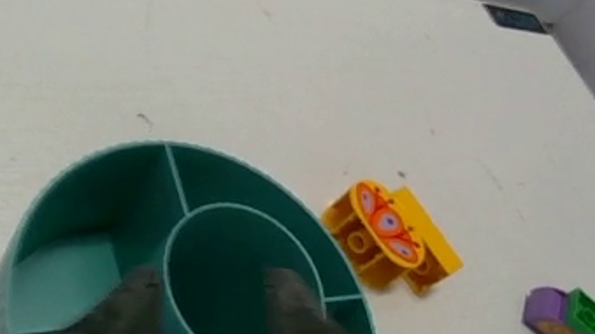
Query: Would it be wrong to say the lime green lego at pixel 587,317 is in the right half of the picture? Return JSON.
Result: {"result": "no"}
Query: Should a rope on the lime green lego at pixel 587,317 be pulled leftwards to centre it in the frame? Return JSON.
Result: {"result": "yes"}
